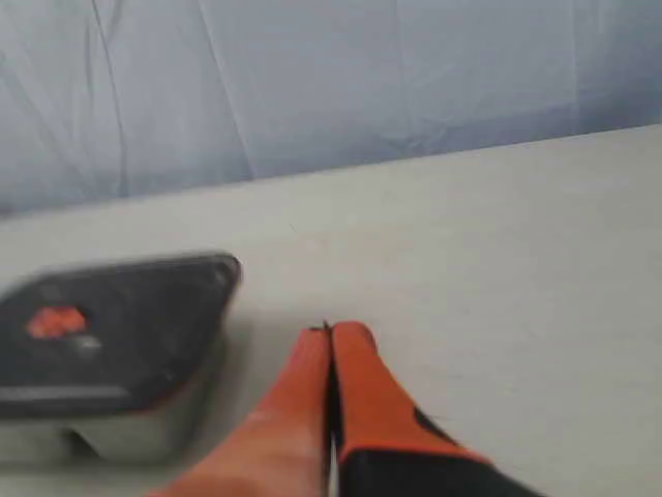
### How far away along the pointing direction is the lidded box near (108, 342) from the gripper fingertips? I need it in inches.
Looks like 8 in.

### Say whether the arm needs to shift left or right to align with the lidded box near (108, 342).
Left, as far as I can tell.

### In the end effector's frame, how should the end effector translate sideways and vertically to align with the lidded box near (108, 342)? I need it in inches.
Shift 6 in to the left and 5 in down.

